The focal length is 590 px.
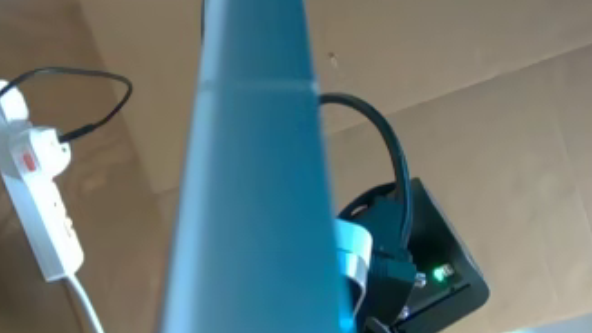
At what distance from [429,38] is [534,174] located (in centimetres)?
26.9

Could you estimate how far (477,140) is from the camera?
95.2 cm

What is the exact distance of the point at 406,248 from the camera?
0.275m

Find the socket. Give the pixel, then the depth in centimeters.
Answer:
(37,196), 57.1 centimeters

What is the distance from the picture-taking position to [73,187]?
709mm

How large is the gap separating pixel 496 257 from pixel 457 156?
0.588 feet

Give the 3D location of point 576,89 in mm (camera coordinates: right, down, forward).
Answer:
(422, -117, 929)

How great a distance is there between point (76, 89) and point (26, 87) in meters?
0.156

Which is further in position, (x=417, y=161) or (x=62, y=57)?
(x=417, y=161)

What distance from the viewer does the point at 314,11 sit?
933 mm

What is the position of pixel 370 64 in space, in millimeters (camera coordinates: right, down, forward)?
(114, -161, 942)

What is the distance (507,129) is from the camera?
3.103 feet

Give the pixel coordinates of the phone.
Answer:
(256, 205)

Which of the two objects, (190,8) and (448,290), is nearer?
(448,290)

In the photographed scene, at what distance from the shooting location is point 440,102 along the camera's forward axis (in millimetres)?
945

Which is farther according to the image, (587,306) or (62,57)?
(587,306)

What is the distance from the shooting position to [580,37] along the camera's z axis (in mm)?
915

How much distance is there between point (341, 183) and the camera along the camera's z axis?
3.200 ft

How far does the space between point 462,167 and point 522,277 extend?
0.206 meters
